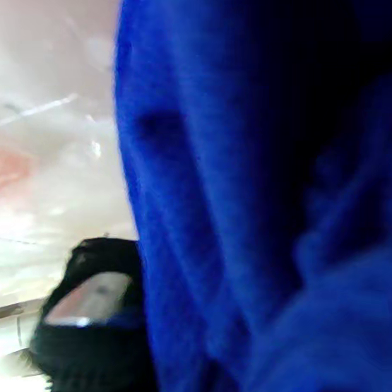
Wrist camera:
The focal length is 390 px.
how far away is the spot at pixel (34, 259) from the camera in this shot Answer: 0.139 meters
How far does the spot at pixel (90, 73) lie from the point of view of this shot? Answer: 0.070 meters
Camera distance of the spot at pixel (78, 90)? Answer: 0.074 meters
